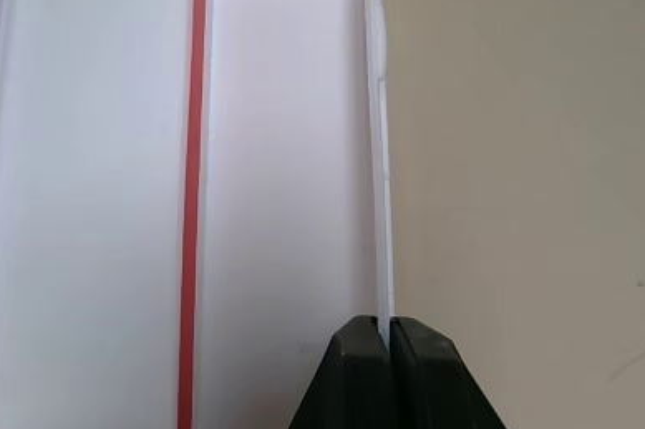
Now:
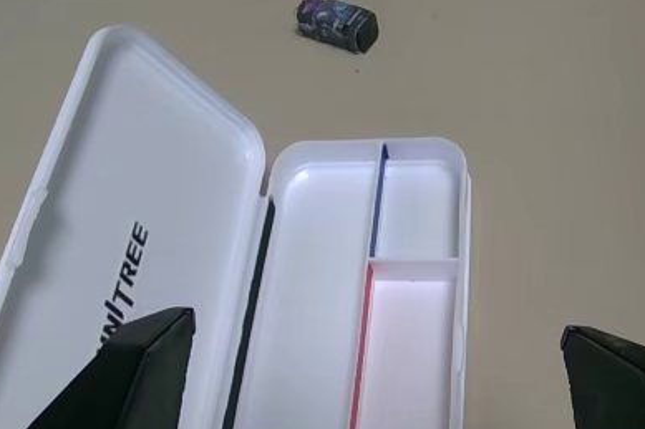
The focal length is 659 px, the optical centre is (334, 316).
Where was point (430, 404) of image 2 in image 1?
[332, 154]
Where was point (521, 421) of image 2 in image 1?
[486, 166]
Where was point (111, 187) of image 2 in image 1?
out of view
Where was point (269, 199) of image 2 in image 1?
out of view
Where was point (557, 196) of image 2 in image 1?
out of view
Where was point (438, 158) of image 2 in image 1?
out of view
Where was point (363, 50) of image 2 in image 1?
out of view
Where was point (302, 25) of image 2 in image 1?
out of view
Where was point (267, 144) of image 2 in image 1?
out of view
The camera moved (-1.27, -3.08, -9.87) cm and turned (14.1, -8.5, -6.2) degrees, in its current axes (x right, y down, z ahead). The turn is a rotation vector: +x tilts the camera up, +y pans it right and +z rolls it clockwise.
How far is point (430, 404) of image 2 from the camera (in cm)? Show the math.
Same point in image 1: (332, 154)
Lens distortion: small
Without the rotation = (332, 154) rotated by (-14.1, 8.5, 6.2) degrees = (438, 324)
Disparity in y = 324 − 404 = -80 px
Pixels from centre = 324 − 316 = 8 px
Depth = (focal length × move down − pixels from centre × move ahead) / disparity = (659 × (-3.08) − 8 × (-9.87)) / (-80) = (-2029.72 − (-78.96)) / (-80) = -1950.76 / (-80) = 24.4 cm
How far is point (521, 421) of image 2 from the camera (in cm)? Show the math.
Same point in image 1: (486, 166)
Lens distortion: small
Without the rotation = (486, 166) rotated by (-14.1, 8.5, 6.2) degrees = (596, 351)
Disparity in x = 596 − 521 = 75 px
Pixels from centre = 596 − 334 = 262 px
Depth = (focal length × move right − pixels from centre × move ahead) / disparity = (659 × (-1.27) − 262 × (-9.87)) / 75 = (-836.93 − (-2585.94)) / 75 = 1749.01 / 75 = 23.3 cm
